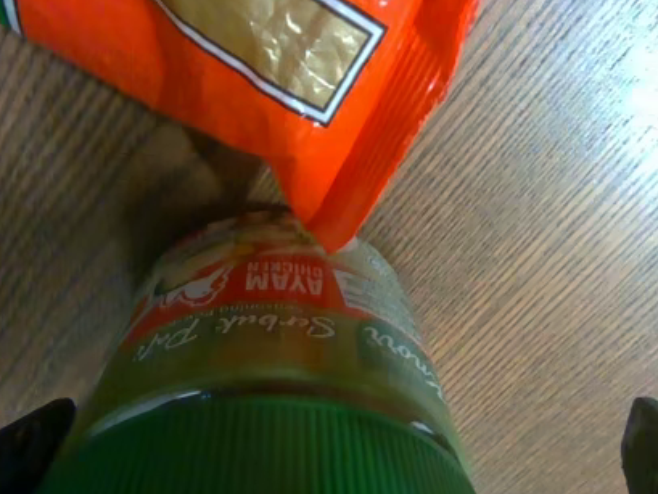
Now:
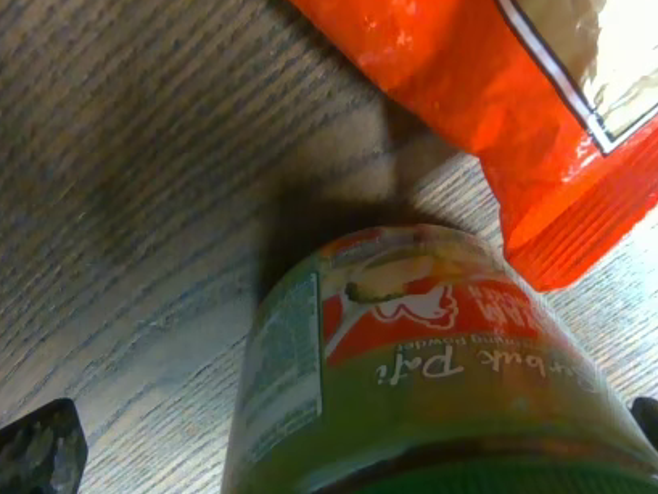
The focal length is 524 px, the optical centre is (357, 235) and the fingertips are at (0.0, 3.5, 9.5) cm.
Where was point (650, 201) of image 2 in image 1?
[402, 149]
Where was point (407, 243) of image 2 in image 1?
[221, 234]
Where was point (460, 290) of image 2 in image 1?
[239, 268]
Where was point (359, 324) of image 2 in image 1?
[148, 313]
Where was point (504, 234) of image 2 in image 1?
[292, 208]
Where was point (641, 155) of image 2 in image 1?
[380, 114]
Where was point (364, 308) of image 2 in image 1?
[157, 299]
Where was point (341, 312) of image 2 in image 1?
[145, 305]
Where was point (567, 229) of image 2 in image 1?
[341, 191]
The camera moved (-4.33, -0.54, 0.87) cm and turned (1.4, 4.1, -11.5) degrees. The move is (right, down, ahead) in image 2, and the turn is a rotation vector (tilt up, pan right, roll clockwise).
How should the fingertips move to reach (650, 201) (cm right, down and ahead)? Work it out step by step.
Match in image 1: (402, 149)
Lens distortion: small
With the camera's turn undone = (402, 149) rotated by (-1.4, -4.1, 11.5) degrees = (379, 169)
Disparity in x = 379 - 650 = -271 px
Pixels from centre = 379 - 357 = 22 px
Depth = (focal length * move right - pixels from centre * move ahead) / disparity = (524 * (-4.33) - 22 * 0.87) / (-271) = (-2268.92 - 19.14) / (-271) = -2288.06 / (-271) = 8.4 cm
Right of the camera = (x - centre x) * depth / focal length = (650 - 357) * 8.4 / 524 = 4.7 cm
Down from the camera = (y - centre y) * depth / focal length = (201 - 235) * 8.4 / 524 = -0.5 cm
Offset = (right, down, depth) - fingertips = (4.7, -0.5, 8.4) - (0.0, 3.5, 9.5) = (4.7, -4.0, -1.1) cm
Between the fingers? no
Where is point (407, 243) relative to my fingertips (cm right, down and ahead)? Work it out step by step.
Match in image 1: (221, 234)
Lens distortion: small
With the camera's turn undone = (221, 234) rotated by (-1.4, -4.1, 11.5) degrees = (182, 215)
Disparity in x = 182 - 407 = -225 px
Pixels from centre = 182 - 357 = -175 px
Depth = (focal length * move right - pixels from centre * move ahead) / disparity = (524 * (-4.33) - (-175) * 0.87) / (-225) = (-2268.92 - (-152.25)) / (-225) = -2116.67 / (-225) = 9.4 cm
Right of the camera = (x - centre x) * depth / focal length = (407 - 357) * 9.4 / 524 = 0.9 cm
Down from the camera = (y - centre y) * depth / focal length = (243 - 235) * 9.4 / 524 = 0.1 cm
Offset = (right, down, depth) - fingertips = (0.9, 0.1, 9.4) - (0.0, 3.5, 9.5) = (0.9, -3.4, -0.1) cm
Between the fingers? no
